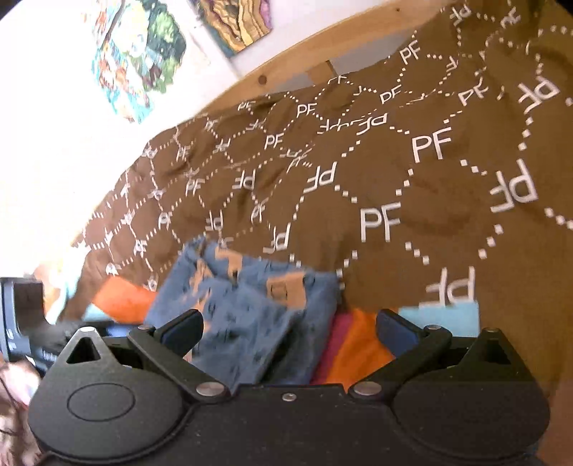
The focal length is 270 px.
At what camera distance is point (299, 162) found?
28.6 centimetres

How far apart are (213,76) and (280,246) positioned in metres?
0.54

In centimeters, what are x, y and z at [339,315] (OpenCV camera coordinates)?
(3.3, 4.6, 17.1)

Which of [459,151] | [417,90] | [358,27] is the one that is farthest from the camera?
[358,27]

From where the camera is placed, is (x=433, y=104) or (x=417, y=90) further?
(x=417, y=90)

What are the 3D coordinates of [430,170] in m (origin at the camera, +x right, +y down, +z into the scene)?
(0.097, -0.052, 0.161)

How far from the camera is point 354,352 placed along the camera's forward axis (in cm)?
14.0

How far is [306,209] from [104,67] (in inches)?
37.94

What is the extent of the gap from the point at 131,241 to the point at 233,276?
0.28 m

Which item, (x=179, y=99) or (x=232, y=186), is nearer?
(x=232, y=186)

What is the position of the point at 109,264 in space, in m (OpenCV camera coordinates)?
(-0.322, 0.032, 0.402)

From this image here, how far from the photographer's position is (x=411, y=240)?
6.46 inches

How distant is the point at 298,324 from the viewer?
15.7 centimetres

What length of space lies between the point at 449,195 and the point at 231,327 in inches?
6.52

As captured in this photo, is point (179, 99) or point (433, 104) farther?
point (179, 99)

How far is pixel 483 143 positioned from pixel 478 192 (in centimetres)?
3.6

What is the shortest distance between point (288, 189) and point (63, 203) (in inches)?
79.10

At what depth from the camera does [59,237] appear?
138.0 centimetres

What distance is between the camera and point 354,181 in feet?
0.67

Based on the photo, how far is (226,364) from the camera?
144 millimetres

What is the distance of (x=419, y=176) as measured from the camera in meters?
0.17

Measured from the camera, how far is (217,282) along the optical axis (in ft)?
0.72

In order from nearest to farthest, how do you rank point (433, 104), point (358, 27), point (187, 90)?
1. point (433, 104)
2. point (358, 27)
3. point (187, 90)
